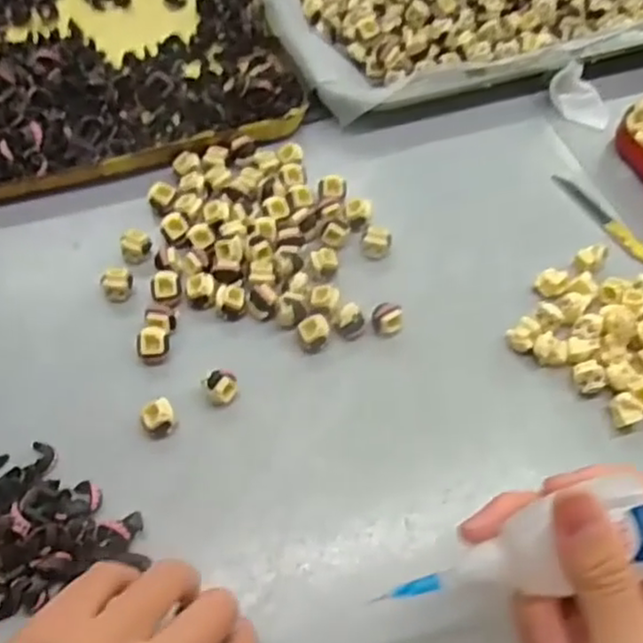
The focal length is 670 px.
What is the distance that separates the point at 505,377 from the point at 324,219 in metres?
0.130

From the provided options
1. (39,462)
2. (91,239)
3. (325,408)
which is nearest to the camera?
(39,462)

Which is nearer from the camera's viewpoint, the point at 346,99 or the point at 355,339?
the point at 355,339

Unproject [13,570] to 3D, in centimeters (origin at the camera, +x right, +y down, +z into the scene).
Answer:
(-12.9, 10.4, 26.3)

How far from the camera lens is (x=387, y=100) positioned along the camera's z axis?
430 mm

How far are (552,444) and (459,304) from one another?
88 millimetres

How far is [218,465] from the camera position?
311mm

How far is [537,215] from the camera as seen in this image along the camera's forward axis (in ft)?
1.355

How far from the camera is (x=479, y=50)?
45.9 cm

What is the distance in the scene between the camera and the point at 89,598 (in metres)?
0.215

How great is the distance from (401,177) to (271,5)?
5.71 inches

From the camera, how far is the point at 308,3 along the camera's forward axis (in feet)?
1.611

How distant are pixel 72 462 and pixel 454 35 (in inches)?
14.03

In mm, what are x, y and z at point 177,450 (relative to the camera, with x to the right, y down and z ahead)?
(-68, 61, 312)

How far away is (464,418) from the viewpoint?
337 millimetres

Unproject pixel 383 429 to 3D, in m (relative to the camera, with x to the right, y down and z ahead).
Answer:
(0.030, 0.054, 0.330)

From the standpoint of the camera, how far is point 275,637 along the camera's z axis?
10.49 inches

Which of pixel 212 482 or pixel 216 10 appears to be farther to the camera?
pixel 216 10

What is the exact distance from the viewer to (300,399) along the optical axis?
1.097 feet

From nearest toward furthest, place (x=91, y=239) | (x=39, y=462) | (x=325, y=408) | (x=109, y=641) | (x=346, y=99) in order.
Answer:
1. (x=109, y=641)
2. (x=39, y=462)
3. (x=325, y=408)
4. (x=91, y=239)
5. (x=346, y=99)

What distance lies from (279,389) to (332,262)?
0.078 meters

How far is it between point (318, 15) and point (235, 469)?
12.98 inches

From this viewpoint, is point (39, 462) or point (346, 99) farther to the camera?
point (346, 99)
